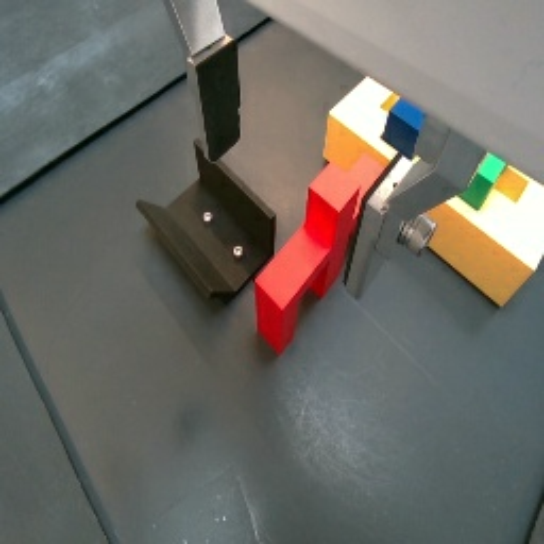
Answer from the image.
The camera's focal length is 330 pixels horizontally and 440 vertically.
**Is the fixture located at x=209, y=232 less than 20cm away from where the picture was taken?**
No

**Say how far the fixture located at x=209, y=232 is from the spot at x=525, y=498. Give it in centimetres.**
33.1cm

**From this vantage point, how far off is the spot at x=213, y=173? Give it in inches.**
14.2in

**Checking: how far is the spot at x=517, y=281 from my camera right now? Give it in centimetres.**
30.1cm

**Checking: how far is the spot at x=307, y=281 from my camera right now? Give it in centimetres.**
27.1cm

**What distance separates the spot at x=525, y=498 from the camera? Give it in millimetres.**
260mm

